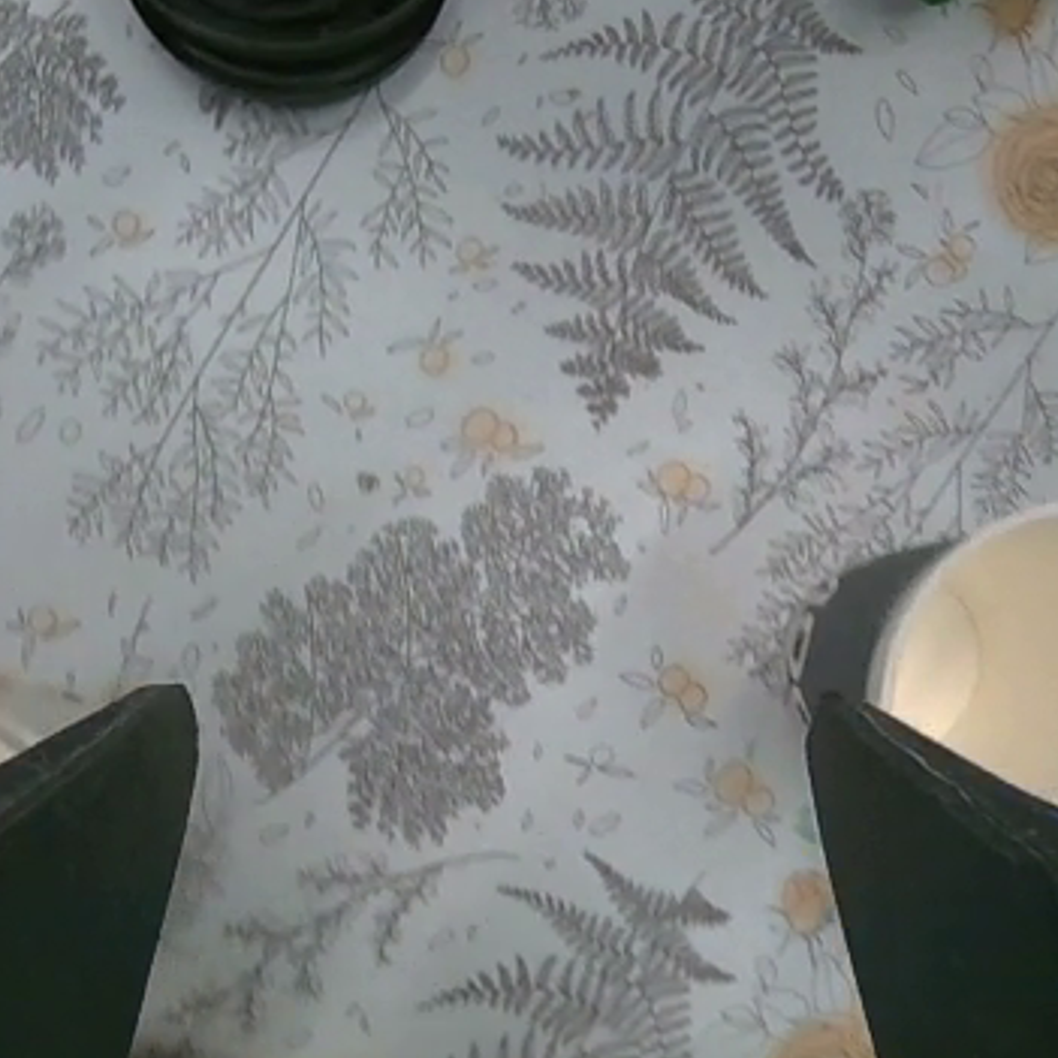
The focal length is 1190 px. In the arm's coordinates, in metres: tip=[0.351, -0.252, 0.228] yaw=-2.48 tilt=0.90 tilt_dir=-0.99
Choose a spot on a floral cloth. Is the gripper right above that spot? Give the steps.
Floral cloth: pixel (447, 417)
Going straight down, the gripper lands at: (437, 651)
Offset right in the image ≈ 0.003 m
Offset up in the image ≈ 0.070 m
Image right, in the arm's axes = (cos(yaw), sin(yaw)) = (cos(-2.48), sin(-2.48)) = (-0.789, -0.614)
Image up, in the arm's axes = (-sin(yaw), cos(yaw)) = (0.614, -0.789)
Move = offset right · image right + offset up · image up = 0.003 · (-0.789, -0.614) + 0.070 · (0.614, -0.789) = (0.041, -0.057) m
Goal = tip + move = (0.351, -0.252) + (0.041, -0.057) = (0.392, -0.309) m
Length of the move = √(0.041² + (-0.057)²) = 0.070 m
Lined up (within 0.02 m)? 0.070 ≥ 0.02, so no
